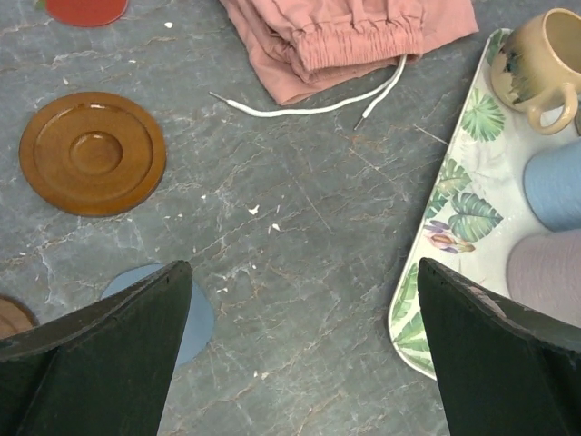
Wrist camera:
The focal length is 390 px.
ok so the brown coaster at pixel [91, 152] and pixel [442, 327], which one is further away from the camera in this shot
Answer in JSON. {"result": "brown coaster at pixel [91, 152]"}
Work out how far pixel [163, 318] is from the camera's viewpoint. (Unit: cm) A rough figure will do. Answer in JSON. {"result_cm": 12}
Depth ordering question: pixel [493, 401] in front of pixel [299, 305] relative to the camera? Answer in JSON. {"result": true}
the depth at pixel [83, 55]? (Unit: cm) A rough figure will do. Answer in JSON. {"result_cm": 36}
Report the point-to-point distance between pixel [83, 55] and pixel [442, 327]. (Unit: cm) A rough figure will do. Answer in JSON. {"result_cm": 38}
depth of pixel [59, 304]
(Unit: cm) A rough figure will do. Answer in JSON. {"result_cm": 31}
